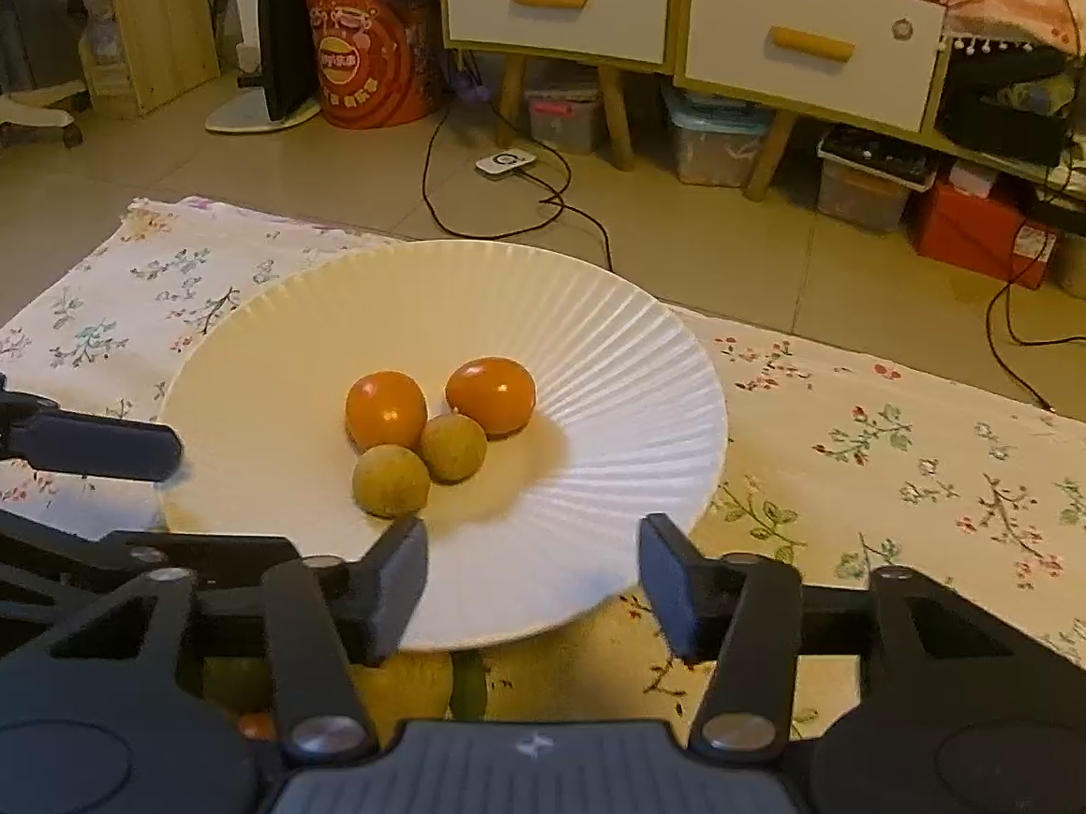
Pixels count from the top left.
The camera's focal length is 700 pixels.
The similar small yellow fruit at (452, 444) narrower than 5 cm?
a. Yes b. No
=> a
To place the orange oval tomato at (493, 393) at the white ribbed plate at (535, 537), would a person move it down or up in the picture?
a. down b. up
=> a
